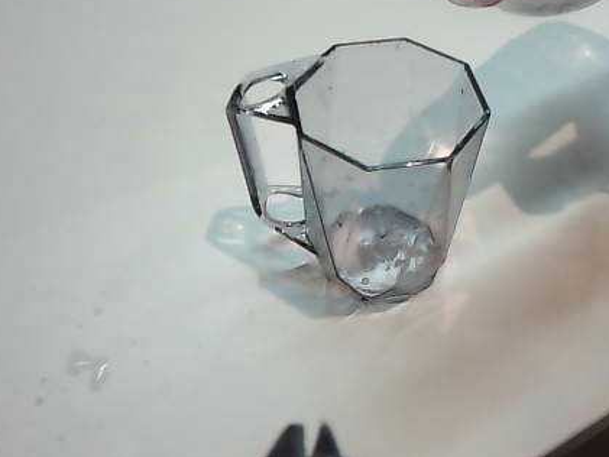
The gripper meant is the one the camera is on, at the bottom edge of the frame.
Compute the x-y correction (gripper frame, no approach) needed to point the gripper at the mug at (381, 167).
The sideways and vertical offset from the gripper's axis to the mug at (381, 167) is 0.4 in to the right and 1.3 in down.
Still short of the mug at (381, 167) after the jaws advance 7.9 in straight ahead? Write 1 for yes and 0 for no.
0
